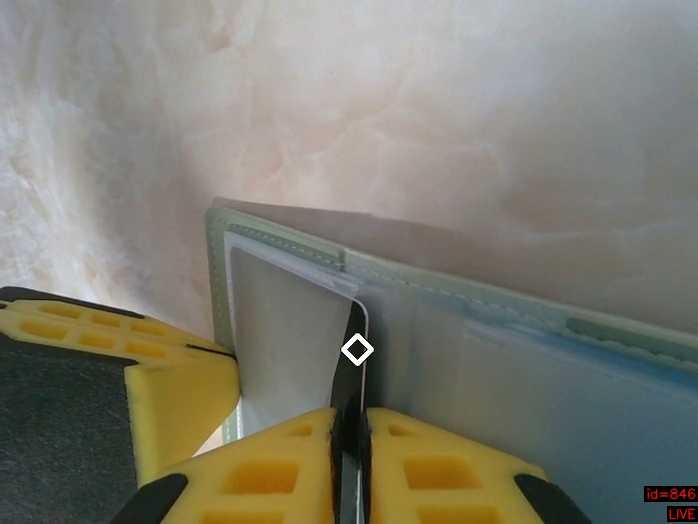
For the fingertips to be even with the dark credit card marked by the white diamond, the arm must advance 7 millimeters.
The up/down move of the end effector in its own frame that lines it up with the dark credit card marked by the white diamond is 16 millimeters up.
